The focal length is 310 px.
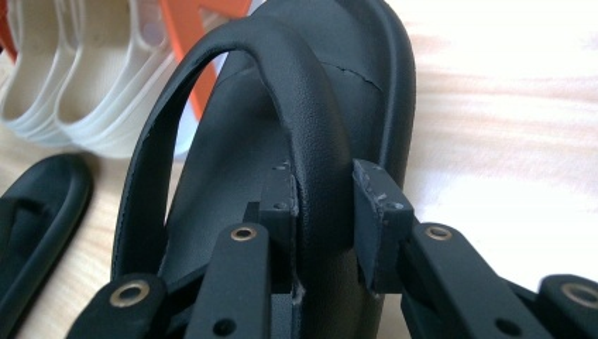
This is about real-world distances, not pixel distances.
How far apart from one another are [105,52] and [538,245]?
0.337 m

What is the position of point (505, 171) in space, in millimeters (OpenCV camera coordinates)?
(113, 1, 166)

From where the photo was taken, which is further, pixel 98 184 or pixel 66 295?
pixel 98 184

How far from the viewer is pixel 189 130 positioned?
0.251 m

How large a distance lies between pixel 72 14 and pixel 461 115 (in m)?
0.311

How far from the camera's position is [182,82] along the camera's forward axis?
0.166m

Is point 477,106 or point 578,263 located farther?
point 477,106

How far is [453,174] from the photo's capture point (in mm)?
175

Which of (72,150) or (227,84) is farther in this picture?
(72,150)

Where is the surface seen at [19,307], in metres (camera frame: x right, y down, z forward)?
(-0.228, 0.112, 0.249)

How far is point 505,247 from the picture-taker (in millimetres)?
153

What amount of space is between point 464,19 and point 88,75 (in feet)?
0.977

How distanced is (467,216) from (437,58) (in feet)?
0.357

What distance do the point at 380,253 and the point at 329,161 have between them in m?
0.029

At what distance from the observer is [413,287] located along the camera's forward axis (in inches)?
2.68

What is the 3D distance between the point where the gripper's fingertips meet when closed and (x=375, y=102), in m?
0.044

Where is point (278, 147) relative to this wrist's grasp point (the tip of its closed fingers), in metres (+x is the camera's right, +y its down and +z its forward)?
(-0.019, -0.017, 0.039)

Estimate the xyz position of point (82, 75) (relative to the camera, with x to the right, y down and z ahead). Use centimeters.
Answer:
(-18.2, -7.9, 25.6)

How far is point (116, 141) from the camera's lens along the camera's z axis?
0.774 feet

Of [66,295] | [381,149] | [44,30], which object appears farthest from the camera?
[44,30]

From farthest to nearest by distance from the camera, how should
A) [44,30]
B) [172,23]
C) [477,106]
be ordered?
[44,30]
[172,23]
[477,106]

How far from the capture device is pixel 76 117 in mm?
246

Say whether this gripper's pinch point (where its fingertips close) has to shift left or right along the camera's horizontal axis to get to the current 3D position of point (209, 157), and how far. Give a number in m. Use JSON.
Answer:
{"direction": "left", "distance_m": 0.060}

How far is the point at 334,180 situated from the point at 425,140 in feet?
0.405

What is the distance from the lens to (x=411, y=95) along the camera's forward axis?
0.120 m

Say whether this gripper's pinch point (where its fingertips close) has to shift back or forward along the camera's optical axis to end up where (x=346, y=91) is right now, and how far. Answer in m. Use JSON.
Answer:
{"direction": "forward", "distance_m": 0.029}

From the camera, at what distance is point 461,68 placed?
0.197 m
